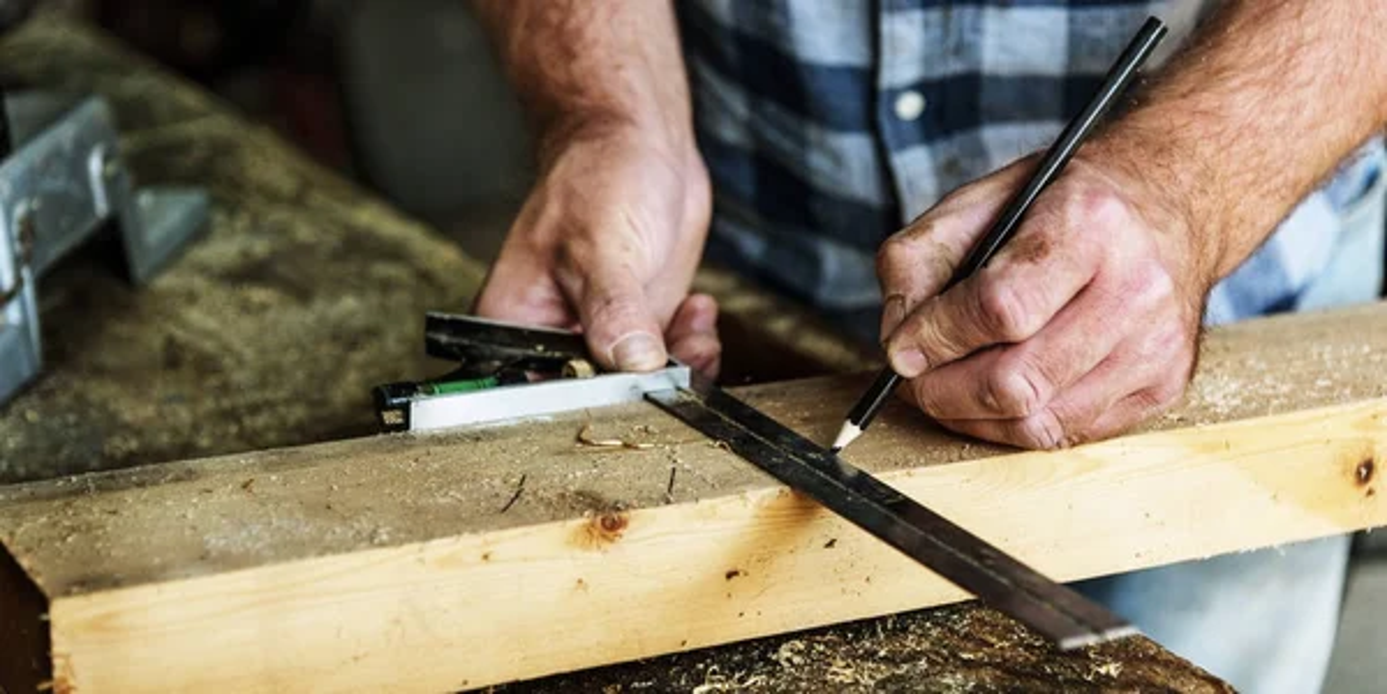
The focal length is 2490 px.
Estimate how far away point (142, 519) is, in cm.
77.0
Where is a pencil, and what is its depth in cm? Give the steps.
Pixel: (1018, 207)
Edges: (833, 447), (1156, 21)
Apparent span = sqrt((1156 - 833)**2 + (447 - 21)**2) = 535 px
Actual span ~ 17.9 cm
Depth = focal length * actual span / apparent span = 2490 * 17.9 / 535 = 83.3 cm
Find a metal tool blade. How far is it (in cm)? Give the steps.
Pixel: (895, 517)
Edges: (655, 392), (1136, 632)
Apparent span = sqrt((1136 - 655)**2 + (632 - 392)**2) = 538 px
Actual span ~ 16.6 cm
Depth = focal length * actual span / apparent span = 2490 * 16.6 / 538 = 76.8 cm
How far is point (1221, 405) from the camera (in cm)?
86.7
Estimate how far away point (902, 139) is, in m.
1.14
